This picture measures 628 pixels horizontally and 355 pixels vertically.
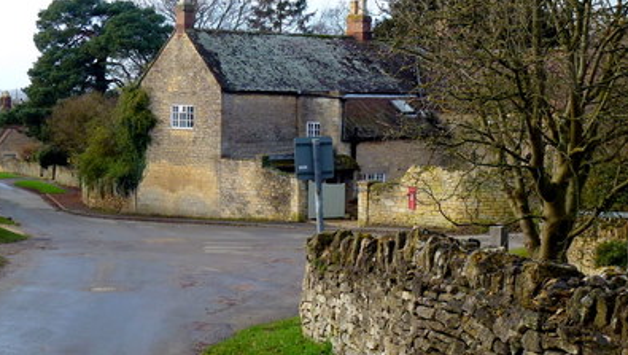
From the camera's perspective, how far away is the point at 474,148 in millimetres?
13757

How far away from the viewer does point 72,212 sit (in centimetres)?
4737

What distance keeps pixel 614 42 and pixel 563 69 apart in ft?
2.19

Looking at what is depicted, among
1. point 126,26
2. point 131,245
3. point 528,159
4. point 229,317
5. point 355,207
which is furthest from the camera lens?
point 126,26

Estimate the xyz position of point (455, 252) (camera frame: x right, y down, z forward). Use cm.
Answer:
(139, 73, 906)

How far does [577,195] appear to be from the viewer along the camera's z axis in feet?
38.4

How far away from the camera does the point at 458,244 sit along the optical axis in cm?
947

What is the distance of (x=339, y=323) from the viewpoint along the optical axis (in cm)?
1230

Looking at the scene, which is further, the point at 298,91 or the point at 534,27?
the point at 298,91

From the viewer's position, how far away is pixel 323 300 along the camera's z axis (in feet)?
43.1

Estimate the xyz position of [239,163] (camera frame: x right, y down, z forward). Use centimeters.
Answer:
(-355, -68, 4285)

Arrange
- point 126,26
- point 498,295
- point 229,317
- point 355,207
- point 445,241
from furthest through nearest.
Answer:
point 126,26, point 355,207, point 229,317, point 445,241, point 498,295

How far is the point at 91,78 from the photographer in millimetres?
67403

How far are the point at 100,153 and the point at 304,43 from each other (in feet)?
42.0

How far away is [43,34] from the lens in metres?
66.4

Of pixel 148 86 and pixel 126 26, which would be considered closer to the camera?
pixel 148 86

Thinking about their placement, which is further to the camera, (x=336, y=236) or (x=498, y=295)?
(x=336, y=236)

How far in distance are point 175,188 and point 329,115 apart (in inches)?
338

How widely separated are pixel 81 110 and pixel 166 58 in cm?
1879

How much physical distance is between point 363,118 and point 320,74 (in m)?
3.41

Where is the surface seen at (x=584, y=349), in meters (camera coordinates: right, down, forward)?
(1.94, 1.23, 6.70)

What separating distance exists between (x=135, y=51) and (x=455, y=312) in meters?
58.5

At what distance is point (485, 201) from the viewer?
3627cm
